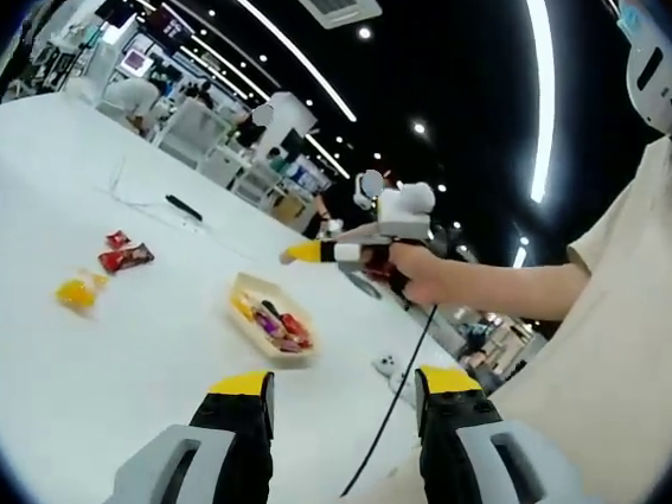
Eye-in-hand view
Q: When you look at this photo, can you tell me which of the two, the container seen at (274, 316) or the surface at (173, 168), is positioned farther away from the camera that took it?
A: The surface at (173, 168)
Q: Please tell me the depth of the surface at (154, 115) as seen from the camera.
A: ~1.49 metres
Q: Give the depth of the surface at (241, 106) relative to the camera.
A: ~4.62 metres
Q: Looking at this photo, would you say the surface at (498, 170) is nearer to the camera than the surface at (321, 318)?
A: No
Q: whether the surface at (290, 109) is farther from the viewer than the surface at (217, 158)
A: Yes
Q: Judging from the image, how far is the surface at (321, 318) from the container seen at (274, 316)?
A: ~0.22 metres
